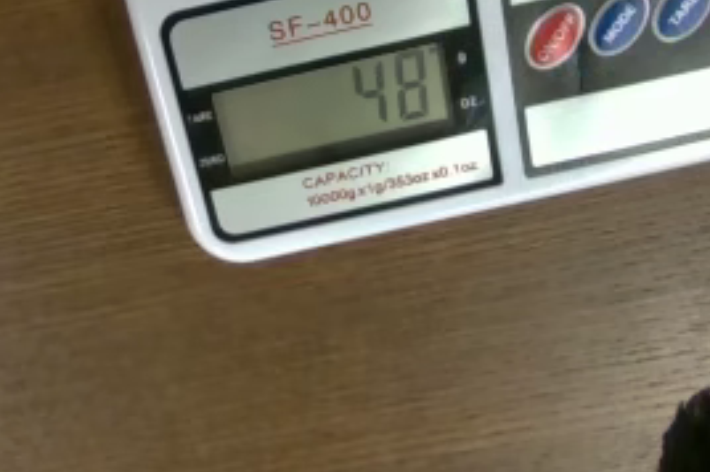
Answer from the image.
How long is the scale display at [366, 99] in actual size, in cm? Answer in a sentence.
=> From one end to the other, the scale display at [366, 99] is roughly 5.1 cm.
How about the scale display at [366, 99], does it exceed 3 cm across? Yes or no?
=> no
Can you tell how far the scale display at [366, 99] is from the camera, in cm? Answer in a sentence.
=> The z-distance from the camera to the scale display at [366, 99] is 19.4 cm.
